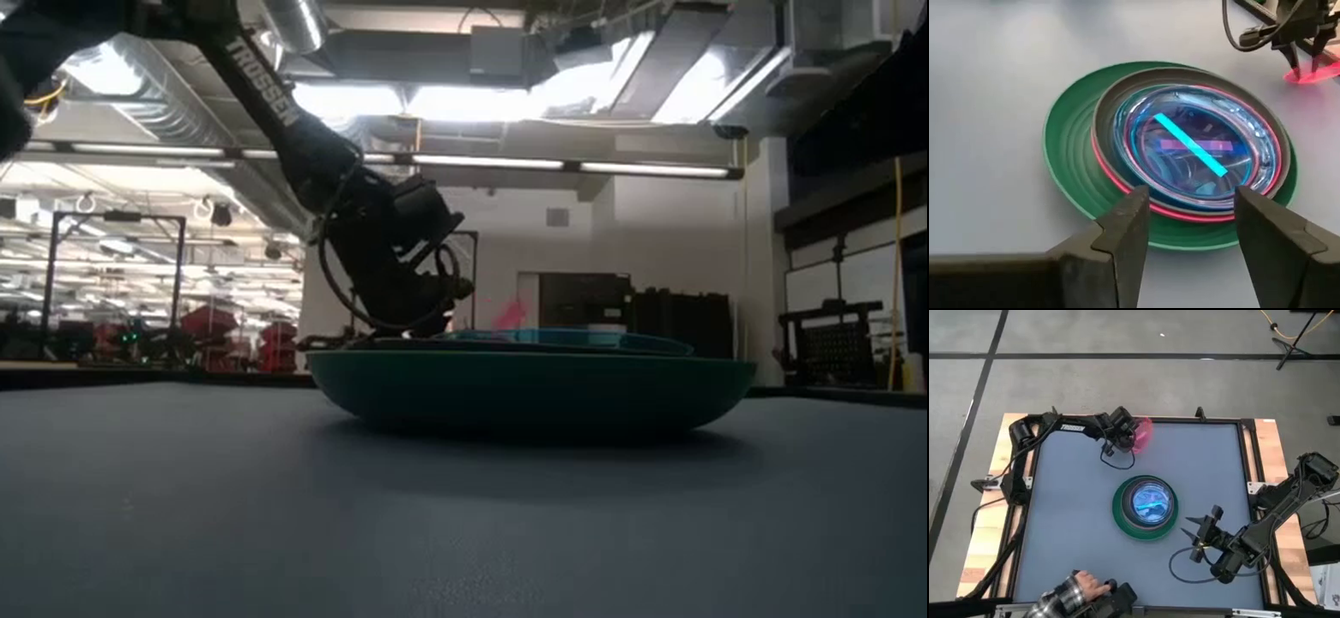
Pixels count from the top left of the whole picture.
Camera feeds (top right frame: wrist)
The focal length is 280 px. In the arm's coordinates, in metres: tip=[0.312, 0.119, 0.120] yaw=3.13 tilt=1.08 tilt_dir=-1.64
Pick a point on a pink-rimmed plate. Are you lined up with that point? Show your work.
Pink-rimmed plate: pixel (1118, 178)
Spot straight below the gripper: (1162, 299)
Offset right in the picture ≈ -0.042 m
Offset up in the picture ≈ 0.082 m
Picture right, in the arm's axes = (cos(yaw), sin(yaw)) = (cos(3.13), sin(3.13)) = (-1.000, 0.012)
Picture up, in the arm's axes = (-sin(yaw), cos(yaw)) = (-0.012, -1.000)
Move = offset right × picture right + offset up × picture up = -0.042 × (-1.000, 0.012) + 0.082 × (-0.012, -1.000) = (0.041, -0.083) m
Target = tip + move = (0.312, 0.119) + (0.041, -0.083) = (0.353, 0.036) m
Distance to move = √(0.041² + (-0.083)²) = 0.093 m
Lined up (within 0.02 m)? 0.093 ≥ 0.02, so no
